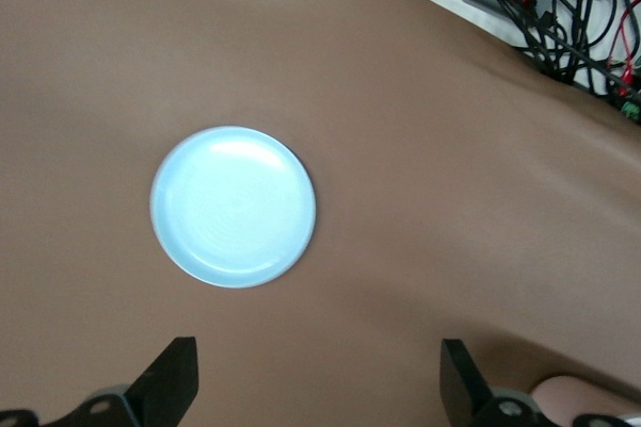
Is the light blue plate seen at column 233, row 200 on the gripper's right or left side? For the light blue plate seen at column 233, row 200, it's left.
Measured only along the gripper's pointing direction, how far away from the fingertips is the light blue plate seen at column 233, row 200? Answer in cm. Roughly 32.8 cm.
